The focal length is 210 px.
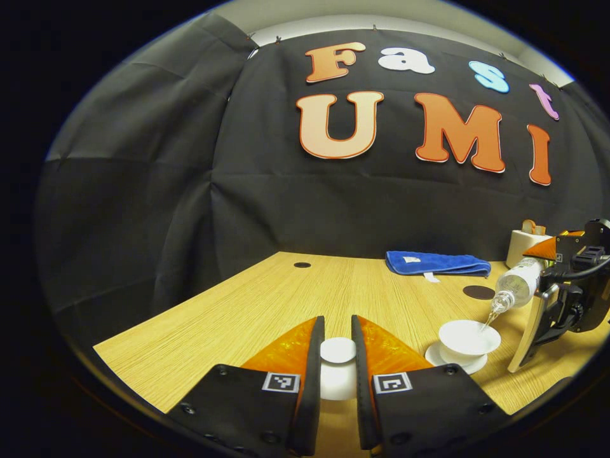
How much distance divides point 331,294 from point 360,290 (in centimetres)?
7.8

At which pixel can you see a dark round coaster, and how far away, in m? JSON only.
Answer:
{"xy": [479, 292], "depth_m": 0.343}

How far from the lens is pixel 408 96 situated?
516 millimetres

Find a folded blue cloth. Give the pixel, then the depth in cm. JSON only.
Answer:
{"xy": [437, 263], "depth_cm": 54.5}

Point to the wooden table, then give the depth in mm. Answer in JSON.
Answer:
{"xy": [259, 312], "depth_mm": 329}

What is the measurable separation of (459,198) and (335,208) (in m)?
0.449

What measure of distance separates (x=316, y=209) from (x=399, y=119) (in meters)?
0.478

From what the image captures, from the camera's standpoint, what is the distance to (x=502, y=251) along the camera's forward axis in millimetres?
511

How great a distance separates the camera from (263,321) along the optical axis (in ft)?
0.978

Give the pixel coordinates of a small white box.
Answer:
[523, 241]

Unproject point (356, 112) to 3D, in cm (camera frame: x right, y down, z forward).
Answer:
(16.5, -47.1, 59.7)

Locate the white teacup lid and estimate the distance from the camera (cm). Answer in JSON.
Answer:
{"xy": [337, 350], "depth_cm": 9.3}

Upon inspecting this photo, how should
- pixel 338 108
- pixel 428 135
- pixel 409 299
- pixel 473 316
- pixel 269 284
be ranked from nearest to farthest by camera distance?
pixel 473 316 < pixel 409 299 < pixel 269 284 < pixel 428 135 < pixel 338 108

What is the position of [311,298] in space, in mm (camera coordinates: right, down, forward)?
(11, 166, 404)

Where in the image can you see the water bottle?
(516, 287)

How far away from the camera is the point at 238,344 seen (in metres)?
0.227

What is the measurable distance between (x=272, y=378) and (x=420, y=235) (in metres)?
0.707

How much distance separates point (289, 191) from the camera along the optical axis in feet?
2.382

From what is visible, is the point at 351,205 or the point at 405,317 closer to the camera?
the point at 405,317

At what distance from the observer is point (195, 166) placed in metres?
0.594

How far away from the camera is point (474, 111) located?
0.429m

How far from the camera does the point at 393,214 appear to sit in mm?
644
